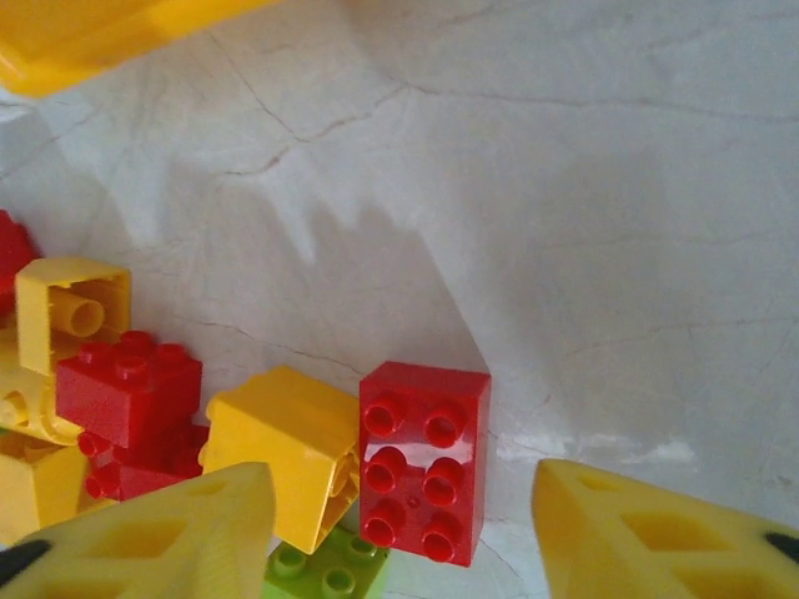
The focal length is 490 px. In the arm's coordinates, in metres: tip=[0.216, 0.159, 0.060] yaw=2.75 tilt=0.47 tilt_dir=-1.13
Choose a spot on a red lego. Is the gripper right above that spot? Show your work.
Red lego: pixel (422, 412)
Spot straight below the gripper: (440, 430)
Gap right in the picture ≈ -0.005 m
Gap up in the picture ≈ 0.002 m
Picture right, in the arm's axes = (cos(yaw), sin(yaw)) = (cos(2.75), sin(2.75)) = (-0.924, 0.382)
Picture up, in the arm's axes = (-sin(yaw), cos(yaw)) = (-0.382, -0.924)
Move = gap right × picture right + gap up × picture up = -0.005 × (-0.924, 0.382) + 0.002 × (-0.382, -0.924) = (0.004, -0.004) m
Target = tip + move = (0.216, 0.159) + (0.004, -0.004) = (0.220, 0.155) m
Distance to move = √(0.004² + (-0.004)²) = 0.006 m
Lined up (within 0.02 m)? 0.006 < 0.02, so yes
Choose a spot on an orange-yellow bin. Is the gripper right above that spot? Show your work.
Orange-yellow bin: pixel (56, 43)
Spot straight below the gripper: (440, 430)
Gap right in the picture ≈ -0.095 m
Gap up in the picture ≈ 0.095 m
Picture right, in the arm's axes = (cos(yaw), sin(yaw)) = (cos(2.75), sin(2.75)) = (-0.924, 0.382)
Picture up, in the arm's axes = (-sin(yaw), cos(yaw)) = (-0.382, -0.924)
Move = gap right × picture right + gap up × picture up = -0.095 × (-0.924, 0.382) + 0.095 × (-0.382, -0.924) = (0.051, -0.124) m
Target = tip + move = (0.216, 0.159) + (0.051, -0.124) = (0.267, 0.035) m
Distance to move = √(0.051² + (-0.124)²) = 0.134 m
Lined up (within 0.02 m)? 0.134 ≥ 0.02, so no
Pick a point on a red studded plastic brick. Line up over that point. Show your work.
Red studded plastic brick: pixel (131, 389)
Spot straight below the gripper: (440, 430)
Gap right in the picture ≈ -0.095 m
Gap up in the picture ≈ 0.001 m
Picture right, in the arm's axes = (cos(yaw), sin(yaw)) = (cos(2.75), sin(2.75)) = (-0.924, 0.382)
Picture up, in the arm's axes = (-sin(yaw), cos(yaw)) = (-0.382, -0.924)
Move = gap right × picture right + gap up × picture up = -0.095 × (-0.924, 0.382) + 0.001 × (-0.382, -0.924) = (0.087, -0.037) m
Target = tip + move = (0.216, 0.159) + (0.087, -0.037) = (0.303, 0.122) m
Distance to move = √(0.087² + (-0.037)²) = 0.095 m
Lined up to begin with (within 0.02 m)? 0.095 ≥ 0.02, so no
